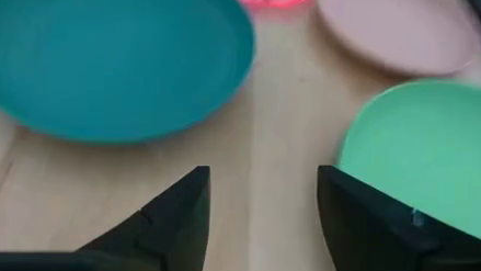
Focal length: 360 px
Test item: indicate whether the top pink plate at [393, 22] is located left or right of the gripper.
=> Right for the top pink plate at [393, 22].
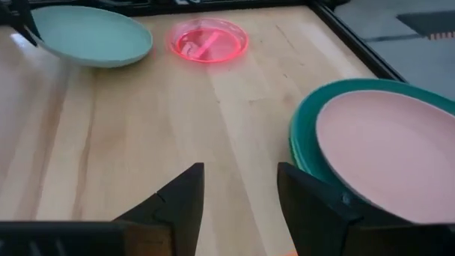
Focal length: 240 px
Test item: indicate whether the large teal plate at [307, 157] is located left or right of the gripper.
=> Right for the large teal plate at [307, 157].
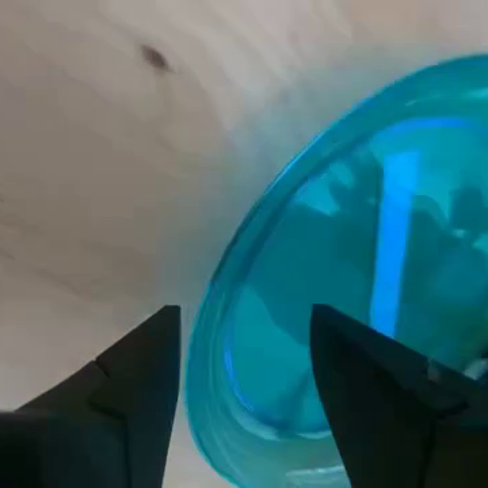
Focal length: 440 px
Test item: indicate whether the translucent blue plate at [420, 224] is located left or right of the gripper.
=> Right for the translucent blue plate at [420, 224].
